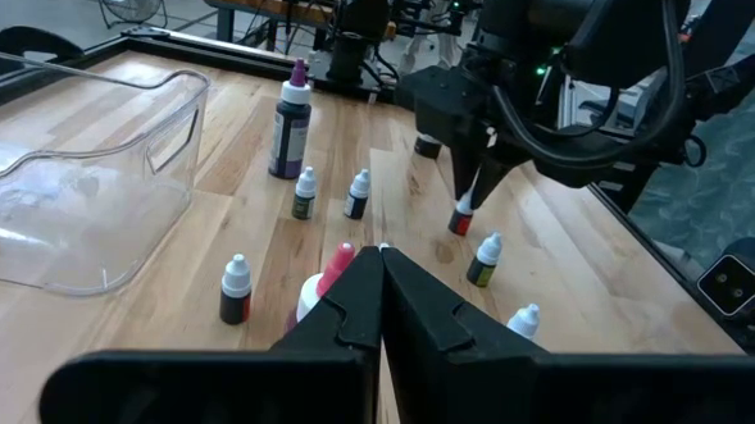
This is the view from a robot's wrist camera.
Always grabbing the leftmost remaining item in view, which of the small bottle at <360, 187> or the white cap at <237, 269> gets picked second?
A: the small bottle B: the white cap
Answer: A
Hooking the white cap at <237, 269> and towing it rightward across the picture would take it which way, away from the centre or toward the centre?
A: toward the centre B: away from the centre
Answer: A
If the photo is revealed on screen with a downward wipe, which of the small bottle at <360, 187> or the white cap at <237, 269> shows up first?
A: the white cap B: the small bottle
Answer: B
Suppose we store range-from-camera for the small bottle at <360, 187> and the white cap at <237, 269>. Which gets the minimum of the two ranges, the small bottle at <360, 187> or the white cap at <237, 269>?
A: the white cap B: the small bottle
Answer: A
